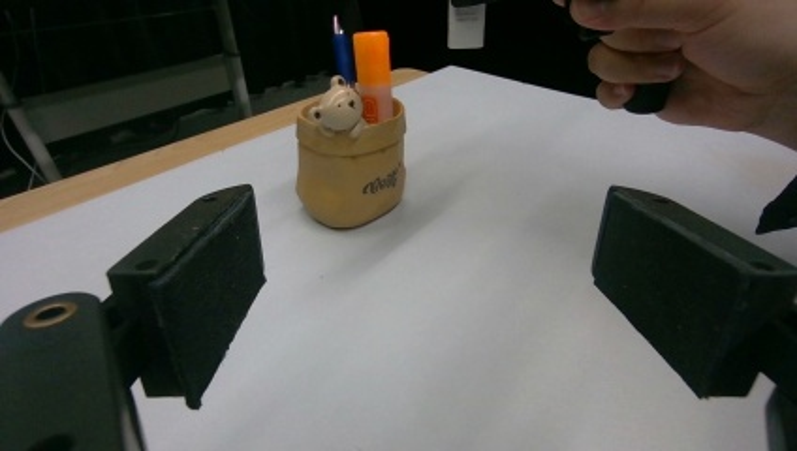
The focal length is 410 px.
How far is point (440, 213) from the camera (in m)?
0.324
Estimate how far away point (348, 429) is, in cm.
18.5
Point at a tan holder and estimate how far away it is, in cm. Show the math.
Pixel: (352, 173)
Edge pixels: (299, 163), (403, 163)
Size in the image = 403 - 299 = 104 px
Actual size: about 7.5 cm
Depth = focal length * actual size / size in the image = 410 * 7.5 / 104 = 29.6 cm
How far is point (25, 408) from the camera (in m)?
0.044
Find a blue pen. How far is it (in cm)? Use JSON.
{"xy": [344, 61], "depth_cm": 30.7}
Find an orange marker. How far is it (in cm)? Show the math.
Pixel: (373, 42)
Edge pixels: (358, 78), (390, 76)
Size in the image = sqrt((390 - 358)^2 + (78 - 76)^2) = 32 px
Actual size: about 2.3 cm
Depth = focal length * actual size / size in the image = 410 * 2.3 / 32 = 29.5 cm
